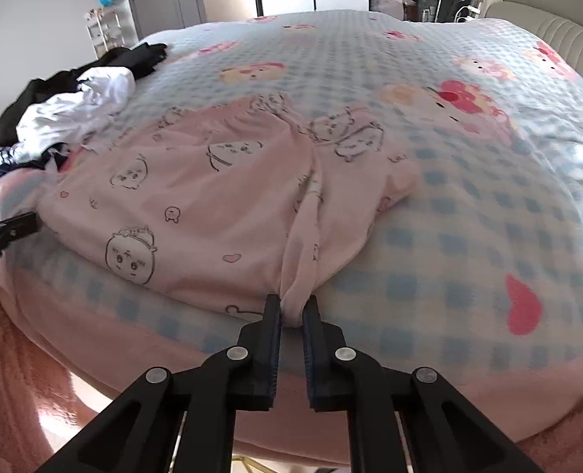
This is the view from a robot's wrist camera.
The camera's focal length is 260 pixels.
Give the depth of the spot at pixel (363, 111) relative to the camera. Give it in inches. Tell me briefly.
Somewhere near 7.6 inches.
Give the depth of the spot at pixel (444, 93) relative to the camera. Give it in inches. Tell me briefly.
Somewhere near 11.5 inches.
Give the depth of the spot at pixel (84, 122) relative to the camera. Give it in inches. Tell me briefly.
Somewhere near 10.9 inches.
